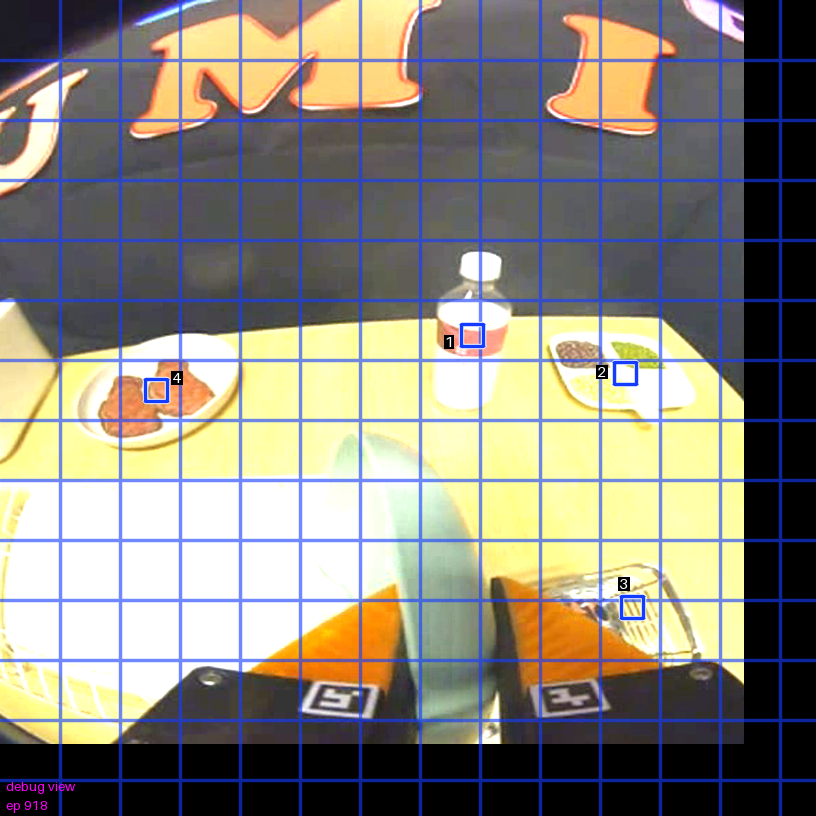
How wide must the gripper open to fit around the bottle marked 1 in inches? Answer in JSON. {"estimate_in": 2.4}
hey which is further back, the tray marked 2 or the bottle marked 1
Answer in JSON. {"estimate": "tray"}
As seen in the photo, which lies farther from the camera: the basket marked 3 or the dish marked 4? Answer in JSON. {"estimate": "dish"}
